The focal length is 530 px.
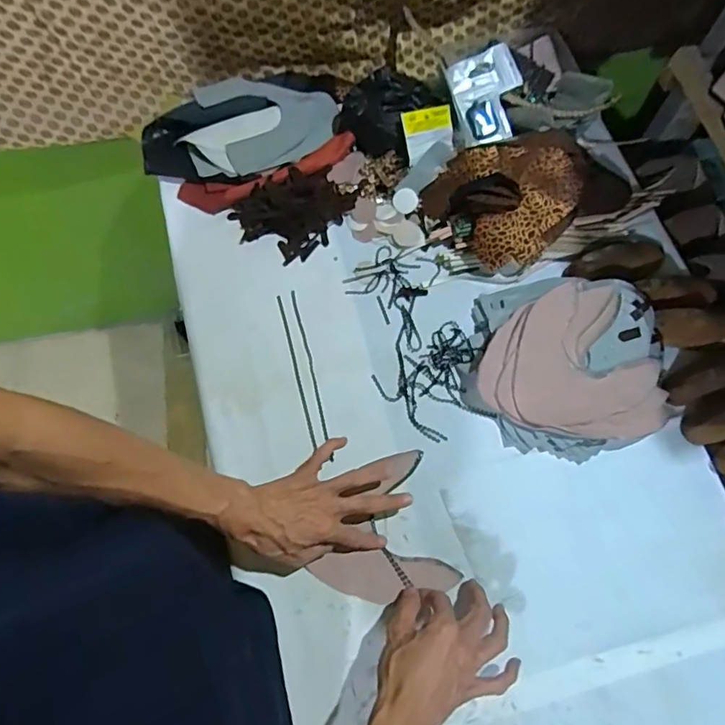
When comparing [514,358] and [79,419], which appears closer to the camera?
[79,419]

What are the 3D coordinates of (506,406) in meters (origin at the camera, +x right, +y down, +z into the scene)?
(0.173, 0.052, 0.645)

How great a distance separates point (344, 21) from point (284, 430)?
615mm

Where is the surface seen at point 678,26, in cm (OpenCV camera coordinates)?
(54.8, -58.4, 92.8)

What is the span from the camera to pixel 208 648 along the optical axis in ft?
1.200

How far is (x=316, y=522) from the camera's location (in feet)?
1.797

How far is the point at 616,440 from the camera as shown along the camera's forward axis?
64.4 cm

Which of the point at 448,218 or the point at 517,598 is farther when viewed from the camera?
the point at 448,218

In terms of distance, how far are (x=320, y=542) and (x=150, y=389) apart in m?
1.269

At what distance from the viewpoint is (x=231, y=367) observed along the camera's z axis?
2.248 feet

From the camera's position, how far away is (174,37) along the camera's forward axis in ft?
2.526

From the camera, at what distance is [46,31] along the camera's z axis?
731 mm

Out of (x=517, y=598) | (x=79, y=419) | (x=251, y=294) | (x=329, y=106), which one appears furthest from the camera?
(x=329, y=106)

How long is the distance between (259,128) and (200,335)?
12.86 inches

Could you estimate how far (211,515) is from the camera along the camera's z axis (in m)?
0.474

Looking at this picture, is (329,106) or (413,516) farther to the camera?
(329,106)

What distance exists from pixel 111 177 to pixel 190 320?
1.761 feet

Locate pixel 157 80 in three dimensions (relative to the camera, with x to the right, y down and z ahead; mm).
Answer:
(-329, -453, 847)

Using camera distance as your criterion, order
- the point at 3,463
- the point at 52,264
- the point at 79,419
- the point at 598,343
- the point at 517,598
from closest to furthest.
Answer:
the point at 3,463
the point at 79,419
the point at 517,598
the point at 598,343
the point at 52,264

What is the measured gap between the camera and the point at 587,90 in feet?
2.512

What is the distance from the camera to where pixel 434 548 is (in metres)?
0.610

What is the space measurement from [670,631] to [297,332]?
0.550m

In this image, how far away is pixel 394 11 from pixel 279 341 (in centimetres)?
53.0
